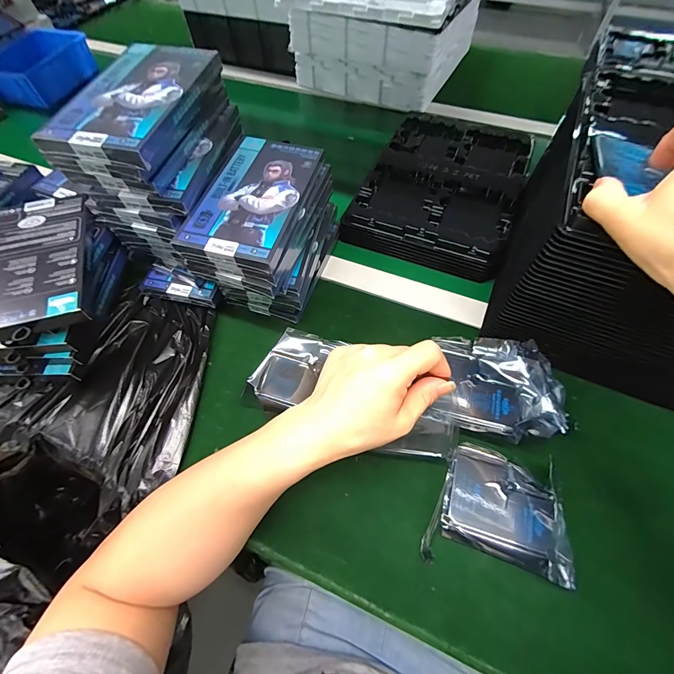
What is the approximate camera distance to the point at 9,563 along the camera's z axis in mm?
519

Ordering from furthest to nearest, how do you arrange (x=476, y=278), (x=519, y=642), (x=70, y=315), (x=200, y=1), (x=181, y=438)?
(x=200, y=1) > (x=476, y=278) > (x=181, y=438) > (x=70, y=315) > (x=519, y=642)

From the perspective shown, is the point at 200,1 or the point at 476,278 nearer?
the point at 476,278

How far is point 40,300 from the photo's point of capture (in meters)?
0.298

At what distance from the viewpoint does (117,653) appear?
0.707 feet

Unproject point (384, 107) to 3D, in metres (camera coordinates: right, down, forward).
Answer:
(0.097, -0.467, 0.680)

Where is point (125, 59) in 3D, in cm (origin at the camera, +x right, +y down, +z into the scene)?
(-20.6, -27.0, 32.6)

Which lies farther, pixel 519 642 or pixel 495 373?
pixel 495 373

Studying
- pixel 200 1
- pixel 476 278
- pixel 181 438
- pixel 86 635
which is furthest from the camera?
pixel 200 1

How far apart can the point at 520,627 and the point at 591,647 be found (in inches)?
2.07

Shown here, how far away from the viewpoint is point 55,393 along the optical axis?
1.180 feet

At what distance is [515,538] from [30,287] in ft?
1.589

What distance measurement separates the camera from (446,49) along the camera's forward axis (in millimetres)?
610

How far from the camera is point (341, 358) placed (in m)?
0.266

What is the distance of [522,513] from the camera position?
11.67 inches

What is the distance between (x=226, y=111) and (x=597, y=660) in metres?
0.603

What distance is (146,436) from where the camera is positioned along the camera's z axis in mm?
339

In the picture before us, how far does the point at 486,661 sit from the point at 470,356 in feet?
0.826

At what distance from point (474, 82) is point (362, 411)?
0.757m

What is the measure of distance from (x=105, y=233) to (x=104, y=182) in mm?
79

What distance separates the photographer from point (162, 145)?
0.293 m

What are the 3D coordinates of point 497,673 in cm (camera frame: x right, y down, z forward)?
(12.0, 25.2, 25.0)

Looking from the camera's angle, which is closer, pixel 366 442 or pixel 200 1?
pixel 366 442
